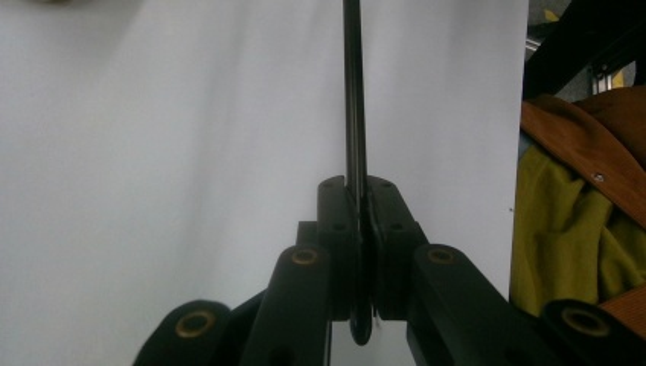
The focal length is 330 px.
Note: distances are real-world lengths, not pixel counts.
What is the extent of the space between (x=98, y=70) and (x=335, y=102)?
0.131m

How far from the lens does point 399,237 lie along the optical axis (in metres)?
0.078

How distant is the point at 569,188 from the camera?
0.259 meters

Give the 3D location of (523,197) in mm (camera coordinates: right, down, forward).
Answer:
(166, 12, 274)

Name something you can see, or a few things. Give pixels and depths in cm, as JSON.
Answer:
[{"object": "yellow garment", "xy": [562, 229], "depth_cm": 25.0}]

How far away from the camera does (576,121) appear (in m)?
0.327

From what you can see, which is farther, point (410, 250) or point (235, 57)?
point (235, 57)

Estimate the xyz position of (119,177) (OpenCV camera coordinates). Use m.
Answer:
(-0.100, -0.003, 0.161)

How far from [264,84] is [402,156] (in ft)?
0.301

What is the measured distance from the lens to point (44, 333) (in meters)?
0.136

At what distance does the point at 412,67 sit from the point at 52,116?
206mm

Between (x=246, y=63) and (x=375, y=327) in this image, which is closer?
(x=375, y=327)

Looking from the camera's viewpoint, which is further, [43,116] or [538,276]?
[538,276]

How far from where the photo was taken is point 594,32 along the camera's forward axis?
0.359m

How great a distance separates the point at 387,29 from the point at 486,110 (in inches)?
3.39

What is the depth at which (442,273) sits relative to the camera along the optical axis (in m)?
0.066

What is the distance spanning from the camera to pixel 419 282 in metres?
0.068

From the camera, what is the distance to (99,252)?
0.149m
